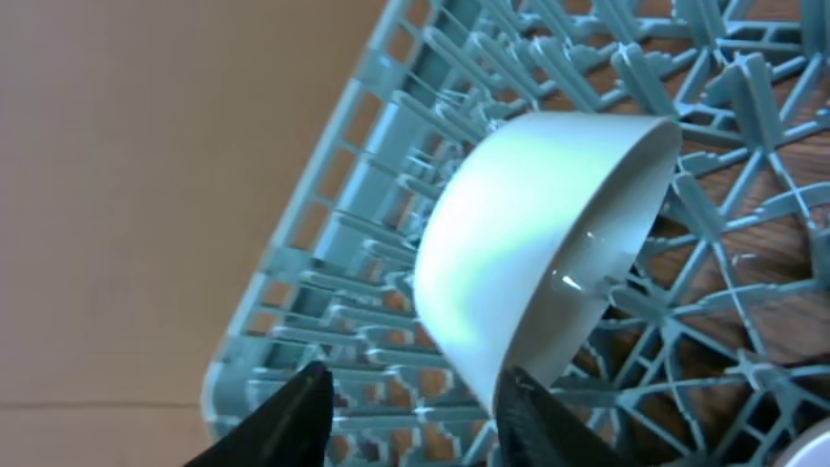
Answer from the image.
[request] Moving sideways, through which edge could the small white dish near (549, 205) leave the frame only after the longer trip: left or right?
[reply] left
[request] To approach the small white dish near (549, 205), should a gripper at the image's centre head right or left in the picture?
[reply] right
